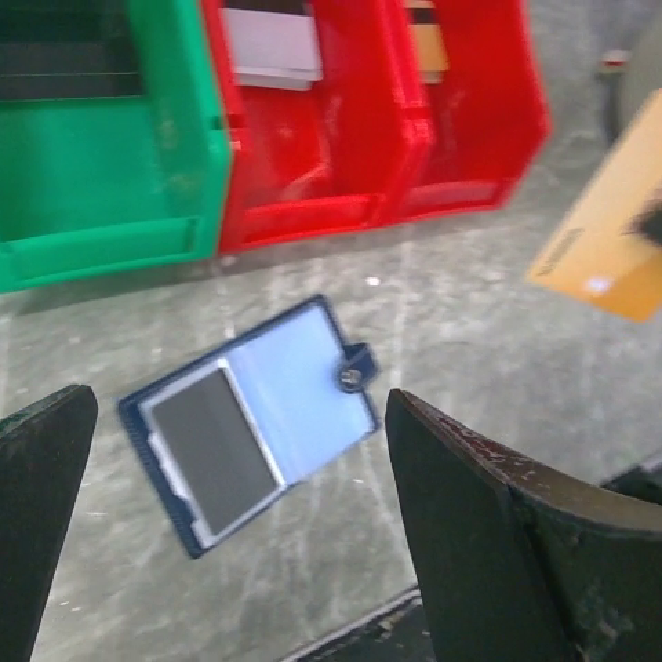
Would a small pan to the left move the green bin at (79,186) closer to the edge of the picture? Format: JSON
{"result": "no"}

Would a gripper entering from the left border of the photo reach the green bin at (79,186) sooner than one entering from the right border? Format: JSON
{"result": "yes"}

